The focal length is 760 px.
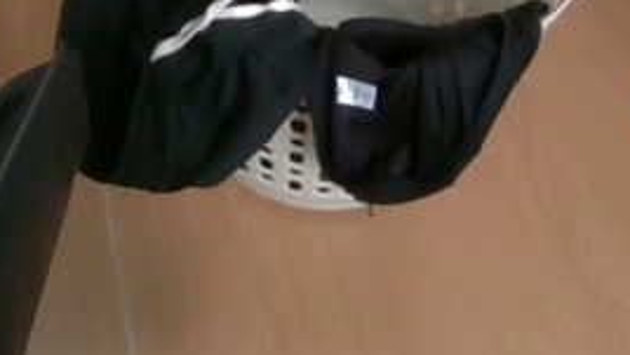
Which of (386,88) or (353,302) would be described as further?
(353,302)

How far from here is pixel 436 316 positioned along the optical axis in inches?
34.24

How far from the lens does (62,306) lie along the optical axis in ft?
2.792

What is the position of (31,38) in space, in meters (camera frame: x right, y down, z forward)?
(-0.379, -0.187, 1.015)

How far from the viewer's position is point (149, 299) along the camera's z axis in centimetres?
86.0

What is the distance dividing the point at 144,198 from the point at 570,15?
0.650 m

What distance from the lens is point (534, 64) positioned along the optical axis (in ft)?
3.407

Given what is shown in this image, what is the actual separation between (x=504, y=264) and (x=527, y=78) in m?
0.273

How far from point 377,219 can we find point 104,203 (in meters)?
0.324

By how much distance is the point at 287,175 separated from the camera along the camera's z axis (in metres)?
0.817

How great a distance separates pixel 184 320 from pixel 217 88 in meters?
0.347

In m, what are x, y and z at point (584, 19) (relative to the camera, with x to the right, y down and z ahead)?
(0.389, -0.228, 1.086)

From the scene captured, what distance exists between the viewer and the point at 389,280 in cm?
88.5

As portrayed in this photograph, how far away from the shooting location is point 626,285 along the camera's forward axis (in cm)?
89.8

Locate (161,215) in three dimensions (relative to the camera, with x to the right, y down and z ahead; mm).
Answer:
(-180, 43, 908)

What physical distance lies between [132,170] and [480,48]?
29.0cm

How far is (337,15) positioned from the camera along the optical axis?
40.41 inches

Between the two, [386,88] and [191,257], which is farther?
[191,257]

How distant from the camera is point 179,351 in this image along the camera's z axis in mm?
837

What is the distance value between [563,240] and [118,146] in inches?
22.04

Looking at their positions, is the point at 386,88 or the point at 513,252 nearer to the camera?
the point at 386,88
